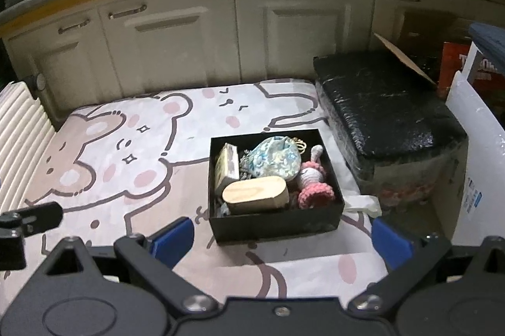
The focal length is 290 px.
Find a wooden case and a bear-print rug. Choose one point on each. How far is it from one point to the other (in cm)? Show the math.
Wooden case: pixel (256, 195), depth ≈ 40.1 cm
Bear-print rug: pixel (123, 166), depth ≈ 55.3 cm
Difference in the image plane ≈ 30.7 cm
Depth difference = 55.3 - 40.1 = 15.2 cm
Straight-line distance = √(difference in the image plane² + depth difference²) = √(30.7² + 15.2²) = 34.3 cm
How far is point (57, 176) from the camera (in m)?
0.532
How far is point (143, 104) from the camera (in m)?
0.714
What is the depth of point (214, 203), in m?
0.445
